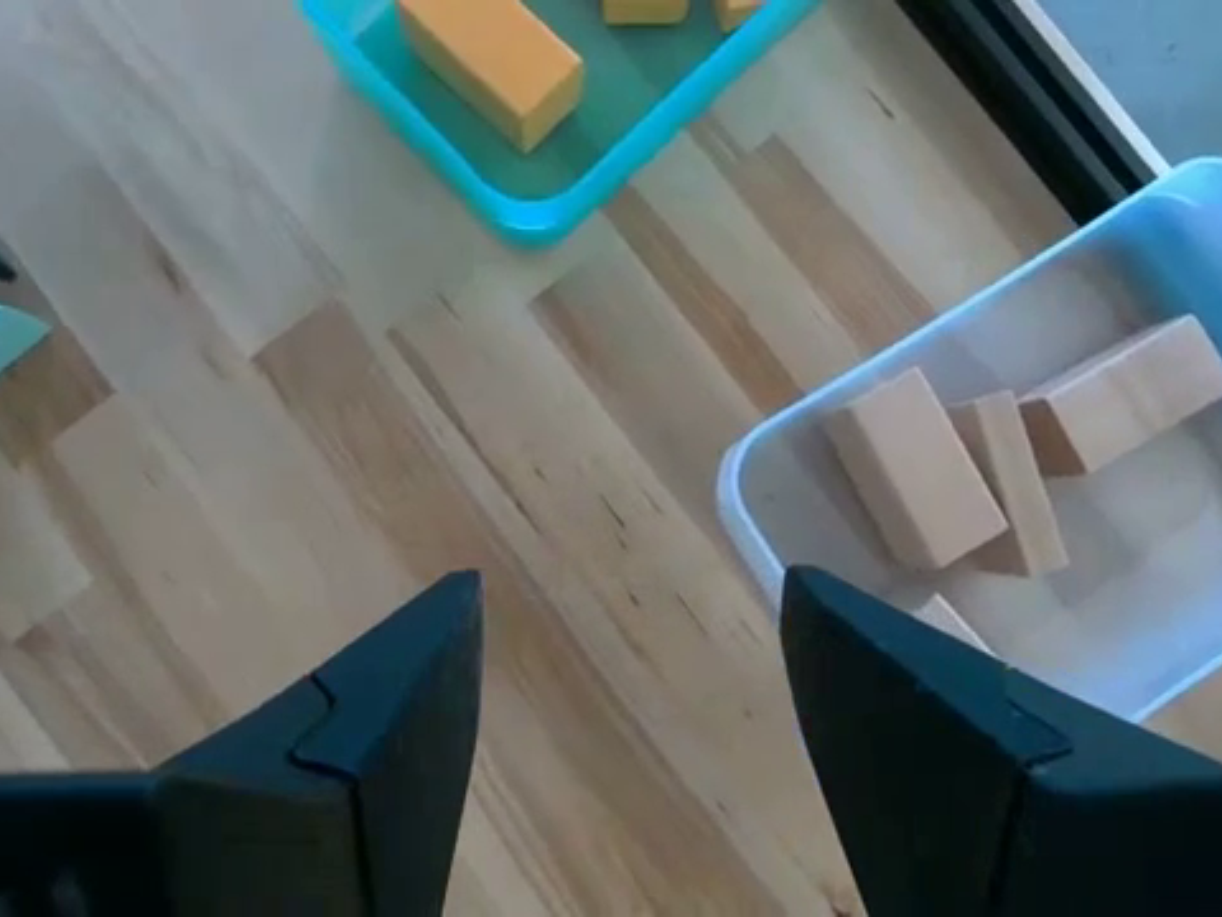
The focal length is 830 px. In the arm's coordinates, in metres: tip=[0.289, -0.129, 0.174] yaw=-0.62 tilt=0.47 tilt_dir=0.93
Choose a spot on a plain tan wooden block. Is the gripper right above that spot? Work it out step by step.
Plain tan wooden block: pixel (912, 472)
Where the gripper would land: (591, 569)
Error right in the image ≈ 0.104 m
Error up in the image ≈ 0.032 m
Image right, in the arm's axes = (cos(yaw), sin(yaw)) = (cos(-0.62), sin(-0.62)) = (0.814, -0.581)
Image up, in the arm's axes = (-sin(yaw), cos(yaw)) = (0.581, 0.814)
Move = error right · image right + error up · image up = 0.104 · (0.814, -0.581) + 0.032 · (0.581, 0.814) = (0.103, -0.034) m
Goal = tip + move = (0.289, -0.129) + (0.103, -0.034) = (0.392, -0.163) m
Distance to move = √(0.103² + (-0.034)²) = 0.108 m
Lined up (within 0.02 m)? 0.108 ≥ 0.02, so no
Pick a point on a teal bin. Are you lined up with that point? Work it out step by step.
Teal bin: pixel (645, 62)
Where the gripper would land: (591, 569)
Error right in the image ≈ 0.021 m
Error up in the image ≈ 0.187 m
Image right, in the arm's axes = (cos(yaw), sin(yaw)) = (cos(-0.62), sin(-0.62)) = (0.814, -0.581)
Image up, in the arm's axes = (-sin(yaw), cos(yaw)) = (0.581, 0.814)
Move = error right · image right + error up · image up = 0.021 · (0.814, -0.581) + 0.187 · (0.581, 0.814) = (0.126, 0.140) m
Goal = tip + move = (0.289, -0.129) + (0.126, 0.140) = (0.415, 0.011) m
Distance to move = √(0.126² + 0.140²) = 0.188 m
Lined up (within 0.02 m)? 0.188 ≥ 0.02, so no
